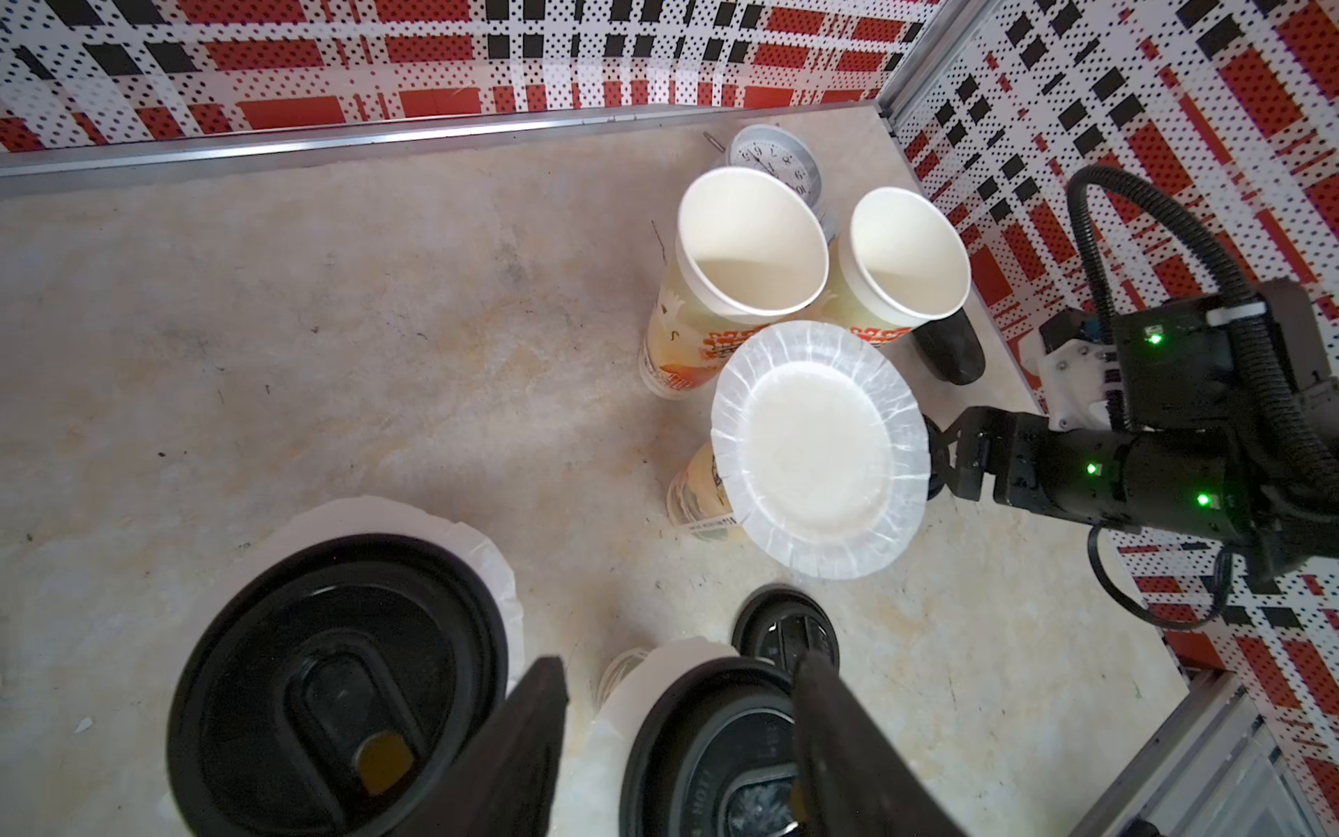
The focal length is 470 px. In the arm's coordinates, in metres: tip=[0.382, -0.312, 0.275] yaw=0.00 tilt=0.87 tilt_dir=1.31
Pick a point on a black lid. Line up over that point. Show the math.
Black lid: at (783, 626)
Where the gripper would land: (567, 627)
Offset right in the picture ~ 0.158 m
Offset up in the picture ~ 0.000 m
Picture right, in the arm's axes = (cos(yaw), sin(yaw)) = (cos(0.00), sin(0.00)) = (1.000, 0.000)
Picture up, in the arm's axes = (-sin(yaw), cos(yaw)) = (0.000, 1.000)
Move = offset right * picture right + offset up * picture up = 0.158 * (1.000, 0.000) + 0.000 * (0.000, 1.000) = (0.158, 0.000) m
Target = tip + move = (0.382, -0.312) + (0.158, 0.000) = (0.540, -0.312) m
Length of the move = sqrt(0.158**2 + 0.000**2) = 0.158 m
Lined up already (within 0.02 m)? 0.158 >= 0.02, so no
